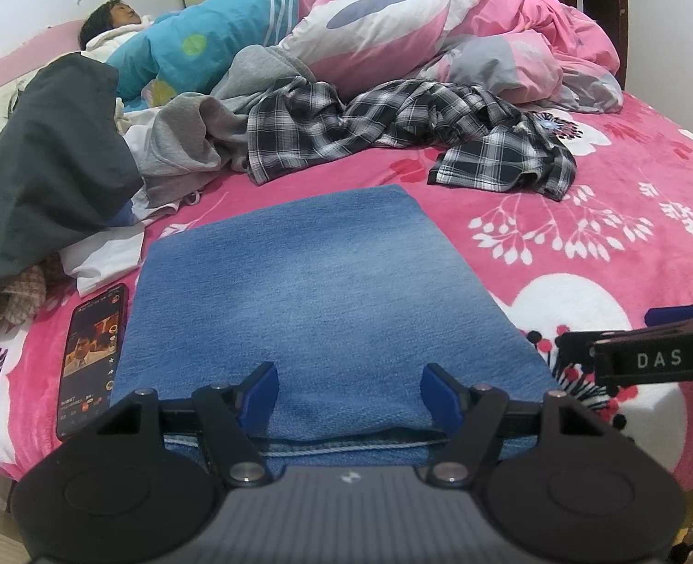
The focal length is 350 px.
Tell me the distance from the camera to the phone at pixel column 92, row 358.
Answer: About 229 mm.
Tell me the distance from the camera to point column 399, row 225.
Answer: About 253 mm.
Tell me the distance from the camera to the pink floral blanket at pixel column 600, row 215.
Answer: About 283 mm.
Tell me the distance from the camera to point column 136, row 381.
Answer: About 160 mm.
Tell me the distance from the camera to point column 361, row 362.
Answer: About 168 mm.
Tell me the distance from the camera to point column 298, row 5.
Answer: About 583 mm.
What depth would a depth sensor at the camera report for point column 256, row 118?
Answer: About 439 mm.
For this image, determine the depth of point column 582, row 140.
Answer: About 435 mm.
